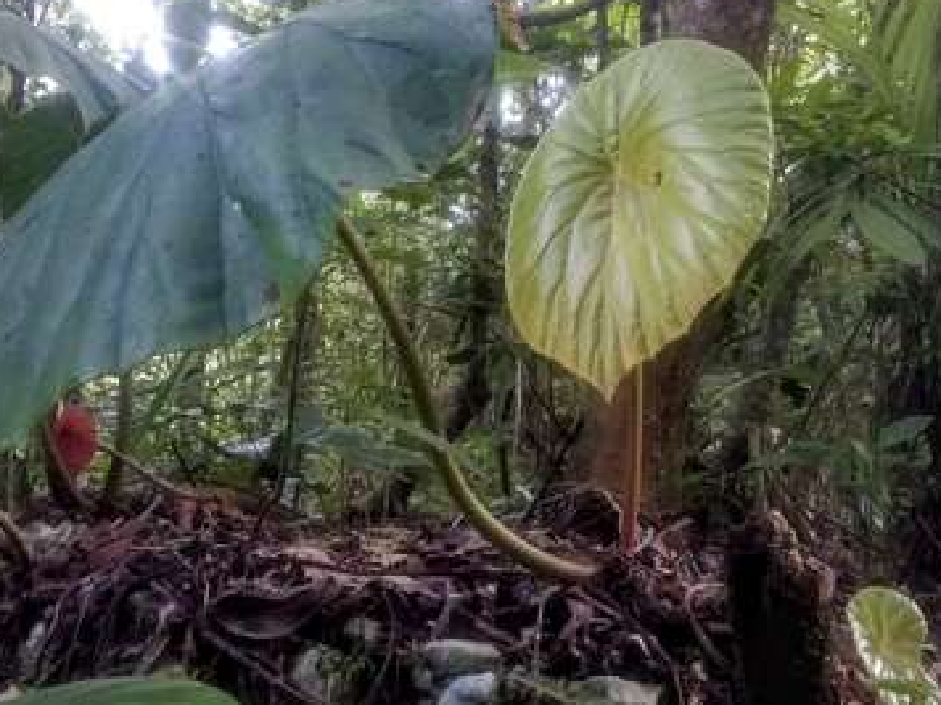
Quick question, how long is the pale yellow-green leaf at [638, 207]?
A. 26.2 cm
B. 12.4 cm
A

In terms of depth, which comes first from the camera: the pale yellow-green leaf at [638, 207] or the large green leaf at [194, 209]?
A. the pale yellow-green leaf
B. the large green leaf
B

